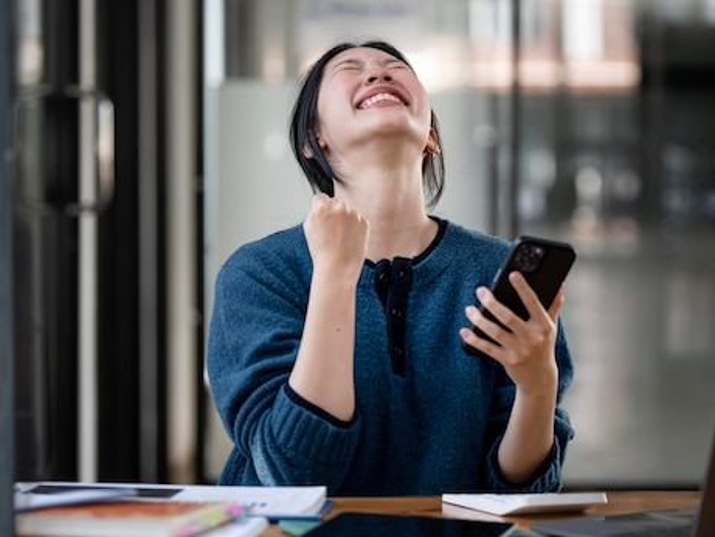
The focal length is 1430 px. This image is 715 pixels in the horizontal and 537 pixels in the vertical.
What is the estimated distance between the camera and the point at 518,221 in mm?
5372

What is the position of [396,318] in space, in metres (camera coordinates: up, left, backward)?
(-0.07, -0.05, -2.00)

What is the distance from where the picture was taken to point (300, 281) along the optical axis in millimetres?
2024

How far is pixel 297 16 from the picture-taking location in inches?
210

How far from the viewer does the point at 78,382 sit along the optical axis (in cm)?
433

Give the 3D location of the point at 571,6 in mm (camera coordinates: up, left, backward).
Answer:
(991, -812, -5380)

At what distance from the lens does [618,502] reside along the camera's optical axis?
1.69m

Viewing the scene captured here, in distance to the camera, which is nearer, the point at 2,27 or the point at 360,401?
the point at 2,27

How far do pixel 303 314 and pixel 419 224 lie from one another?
230 mm

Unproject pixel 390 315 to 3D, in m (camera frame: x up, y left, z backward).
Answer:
(-0.07, -0.05, -2.00)

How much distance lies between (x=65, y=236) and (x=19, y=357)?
31.2 inches

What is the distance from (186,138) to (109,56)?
1.90ft

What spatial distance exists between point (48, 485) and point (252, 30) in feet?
12.8

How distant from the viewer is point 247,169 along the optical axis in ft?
16.6

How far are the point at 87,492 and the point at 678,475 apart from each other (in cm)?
433

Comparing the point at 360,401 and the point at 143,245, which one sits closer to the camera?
the point at 360,401

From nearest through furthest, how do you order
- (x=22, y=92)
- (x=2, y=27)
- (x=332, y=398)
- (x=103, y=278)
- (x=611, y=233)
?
(x=2, y=27)
(x=332, y=398)
(x=22, y=92)
(x=103, y=278)
(x=611, y=233)

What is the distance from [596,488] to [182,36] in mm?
2241

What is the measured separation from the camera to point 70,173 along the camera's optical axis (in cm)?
397

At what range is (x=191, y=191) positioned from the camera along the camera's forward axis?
5145 millimetres

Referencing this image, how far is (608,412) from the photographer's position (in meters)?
5.43

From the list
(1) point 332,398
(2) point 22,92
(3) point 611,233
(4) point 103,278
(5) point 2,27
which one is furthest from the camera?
(3) point 611,233

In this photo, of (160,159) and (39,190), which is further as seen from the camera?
(160,159)
